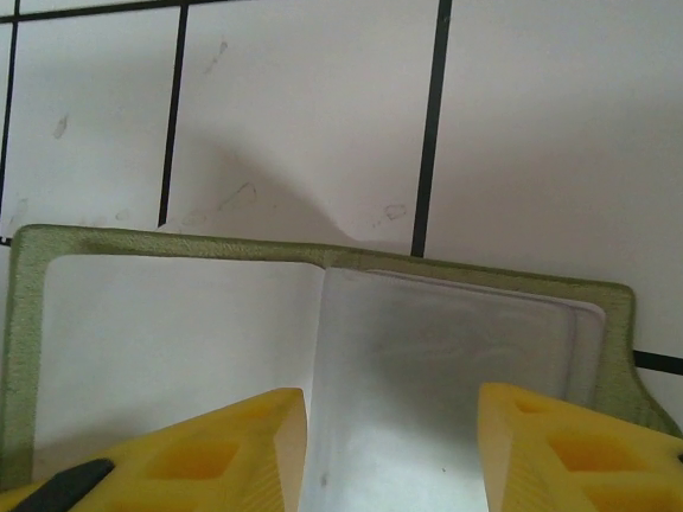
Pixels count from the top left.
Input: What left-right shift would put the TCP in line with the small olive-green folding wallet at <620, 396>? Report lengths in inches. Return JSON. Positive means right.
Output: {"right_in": 2.3}
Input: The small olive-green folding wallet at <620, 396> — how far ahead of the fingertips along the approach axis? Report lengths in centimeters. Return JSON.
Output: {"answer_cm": 1.7}
